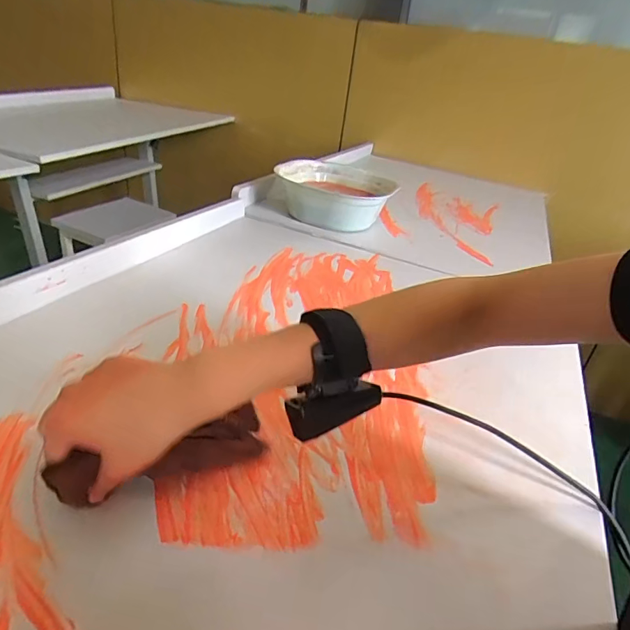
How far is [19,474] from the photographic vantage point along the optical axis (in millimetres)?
325

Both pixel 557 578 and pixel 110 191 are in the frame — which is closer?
pixel 557 578

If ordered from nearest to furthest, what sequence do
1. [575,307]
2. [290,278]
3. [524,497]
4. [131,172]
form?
[575,307], [524,497], [290,278], [131,172]

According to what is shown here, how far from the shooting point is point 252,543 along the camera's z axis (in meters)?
0.308

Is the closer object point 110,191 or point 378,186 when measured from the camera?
point 378,186

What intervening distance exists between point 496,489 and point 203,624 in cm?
24.8

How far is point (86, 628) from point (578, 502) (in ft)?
1.219

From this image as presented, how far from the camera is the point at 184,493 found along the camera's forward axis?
0.336m

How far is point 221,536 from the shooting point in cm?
31.1

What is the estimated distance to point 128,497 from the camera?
12.72 inches

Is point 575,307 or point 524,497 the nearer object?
point 575,307

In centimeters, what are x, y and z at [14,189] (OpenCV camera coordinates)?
(-87.4, -36.6, 129.8)

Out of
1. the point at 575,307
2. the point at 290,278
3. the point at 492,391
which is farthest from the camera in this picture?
the point at 290,278

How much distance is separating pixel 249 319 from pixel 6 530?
317 mm

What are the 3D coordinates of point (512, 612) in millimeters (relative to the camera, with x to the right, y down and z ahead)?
(127, 192, 288)

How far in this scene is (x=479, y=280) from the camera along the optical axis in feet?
1.063

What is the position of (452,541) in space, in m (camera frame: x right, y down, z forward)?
(0.101, 0.166, 0.328)

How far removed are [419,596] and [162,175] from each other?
1.737 meters

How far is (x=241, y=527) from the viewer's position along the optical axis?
319 millimetres

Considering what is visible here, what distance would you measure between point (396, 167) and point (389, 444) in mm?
1318

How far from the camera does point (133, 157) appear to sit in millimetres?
1635

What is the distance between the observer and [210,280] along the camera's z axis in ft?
2.416

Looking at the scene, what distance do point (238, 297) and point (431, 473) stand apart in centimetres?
34.1
